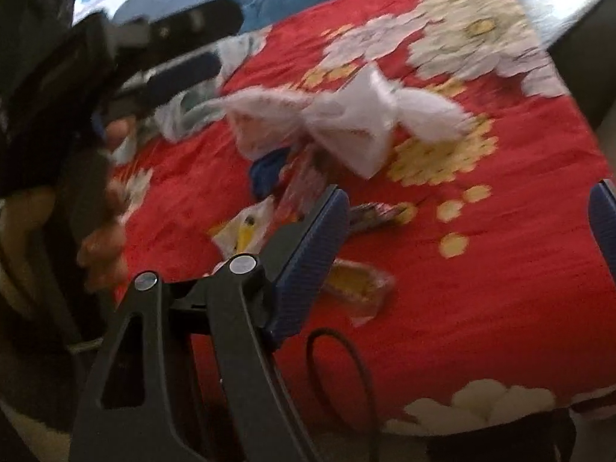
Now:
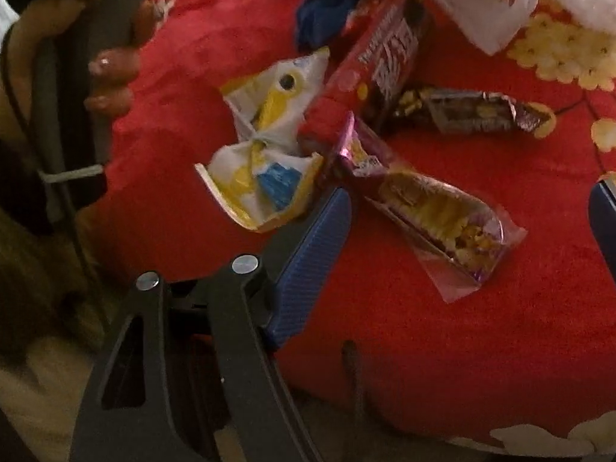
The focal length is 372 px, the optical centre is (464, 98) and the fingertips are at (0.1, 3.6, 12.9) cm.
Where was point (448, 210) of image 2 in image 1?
[353, 276]
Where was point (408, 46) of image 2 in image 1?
[318, 183]
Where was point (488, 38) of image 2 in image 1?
[366, 168]
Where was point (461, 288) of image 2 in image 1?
[364, 317]
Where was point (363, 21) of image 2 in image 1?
[290, 172]
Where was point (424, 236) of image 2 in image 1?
[342, 292]
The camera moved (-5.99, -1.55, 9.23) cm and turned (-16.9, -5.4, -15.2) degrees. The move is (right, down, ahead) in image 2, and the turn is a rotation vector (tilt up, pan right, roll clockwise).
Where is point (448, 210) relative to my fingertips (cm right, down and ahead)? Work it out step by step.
Match in image 1: (353, 276)
Lens distortion: too large to triangulate
Estimated depth: about 13.6 cm
Right of the camera = (x - centre x) * depth / focal length = (448 - 464) * 13.6 / 372 = -0.6 cm
Down from the camera = (y - centre y) * depth / focal length = (210 - 98) * 13.6 / 372 = 4.1 cm
Offset = (right, down, depth) - fingertips = (-0.6, 4.1, 13.6) - (0.1, 3.6, 12.9) = (-0.7, 0.5, 0.7) cm
If I closed now, would that point be between the fingertips? maybe
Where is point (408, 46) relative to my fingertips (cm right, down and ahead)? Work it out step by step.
Match in image 1: (318, 183)
Lens distortion: too large to triangulate
Estimated depth: about 18.3 cm
Right of the camera = (x - centre x) * depth / focal length = (408 - 464) * 18.3 / 372 = -2.8 cm
Down from the camera = (y - centre y) * depth / focal length = (46 - 98) * 18.3 / 372 = -2.6 cm
Offset = (right, down, depth) - fingertips = (-2.8, -2.6, 18.3) - (0.1, 3.6, 12.9) = (-2.9, -6.2, 5.4) cm
If I closed now, would that point be between the fingertips? no
